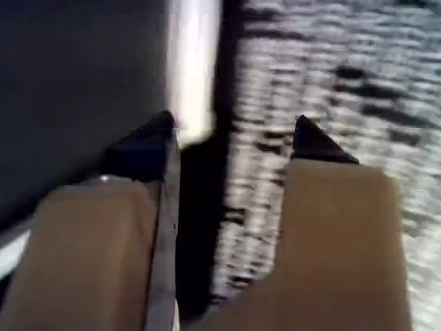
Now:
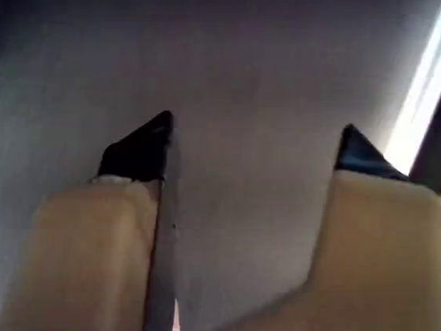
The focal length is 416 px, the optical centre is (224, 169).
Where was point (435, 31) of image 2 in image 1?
out of view
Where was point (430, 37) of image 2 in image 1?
out of view
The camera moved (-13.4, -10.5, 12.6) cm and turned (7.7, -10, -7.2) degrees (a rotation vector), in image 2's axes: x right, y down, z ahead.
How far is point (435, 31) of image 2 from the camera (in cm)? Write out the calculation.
In image 1: out of view, so can't triangulate
Estimated depth ≈ 37.9 cm
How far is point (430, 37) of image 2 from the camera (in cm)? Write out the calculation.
In image 1: out of view, so can't triangulate
Estimated depth ≈ 37.9 cm
